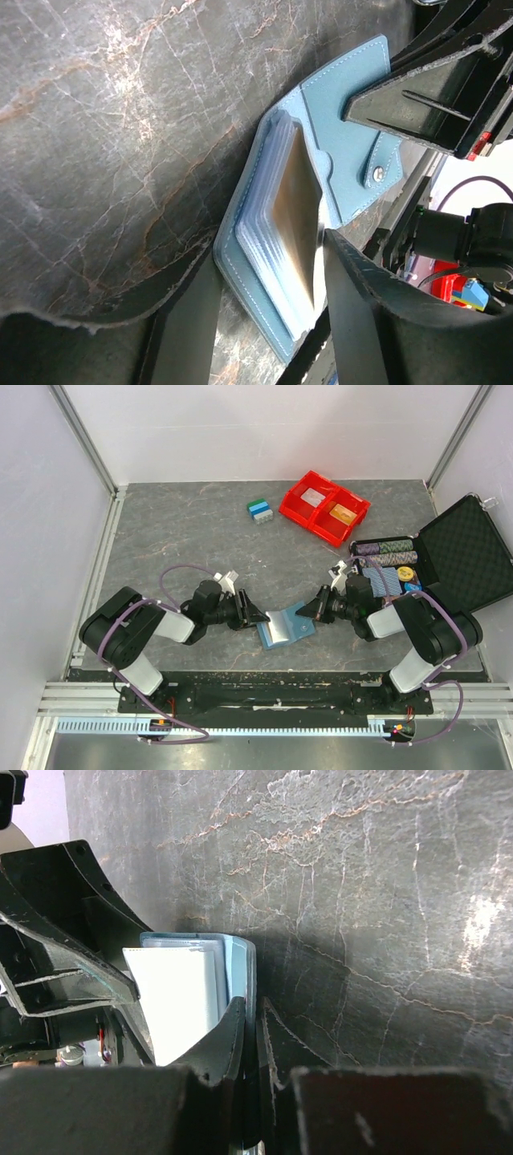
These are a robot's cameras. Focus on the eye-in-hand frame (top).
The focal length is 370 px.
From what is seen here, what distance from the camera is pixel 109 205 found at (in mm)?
112

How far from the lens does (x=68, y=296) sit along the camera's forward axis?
4.18 inches

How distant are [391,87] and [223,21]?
105 mm

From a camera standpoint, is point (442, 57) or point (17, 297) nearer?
point (17, 297)

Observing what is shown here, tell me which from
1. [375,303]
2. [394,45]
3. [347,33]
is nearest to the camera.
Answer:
[375,303]

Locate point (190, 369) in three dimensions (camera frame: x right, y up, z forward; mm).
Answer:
(-16, -43, 90)

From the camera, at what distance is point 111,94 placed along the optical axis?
0.105 metres

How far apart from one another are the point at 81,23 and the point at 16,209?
0.161 feet

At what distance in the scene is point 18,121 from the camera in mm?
88

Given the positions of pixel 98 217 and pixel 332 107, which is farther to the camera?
pixel 332 107

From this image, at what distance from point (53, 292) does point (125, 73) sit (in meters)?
0.064

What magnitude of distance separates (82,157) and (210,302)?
0.185 feet

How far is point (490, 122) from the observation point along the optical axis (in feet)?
0.673

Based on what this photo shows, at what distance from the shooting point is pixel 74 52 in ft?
0.311

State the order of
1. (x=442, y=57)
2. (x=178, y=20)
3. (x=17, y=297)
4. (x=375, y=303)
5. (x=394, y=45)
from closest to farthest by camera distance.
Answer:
(x=375, y=303), (x=17, y=297), (x=178, y=20), (x=442, y=57), (x=394, y=45)

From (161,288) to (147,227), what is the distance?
0.137ft

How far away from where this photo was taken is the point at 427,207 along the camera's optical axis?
0.530 meters

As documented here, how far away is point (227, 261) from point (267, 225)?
0.020 meters

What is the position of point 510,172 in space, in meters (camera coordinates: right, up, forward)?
(0.475, 0.038, 0.648)

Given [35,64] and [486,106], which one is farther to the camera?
[486,106]

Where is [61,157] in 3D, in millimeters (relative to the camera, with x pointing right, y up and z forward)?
(-50, 9, 97)

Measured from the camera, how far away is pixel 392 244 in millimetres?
405

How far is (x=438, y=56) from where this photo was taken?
19.3 cm
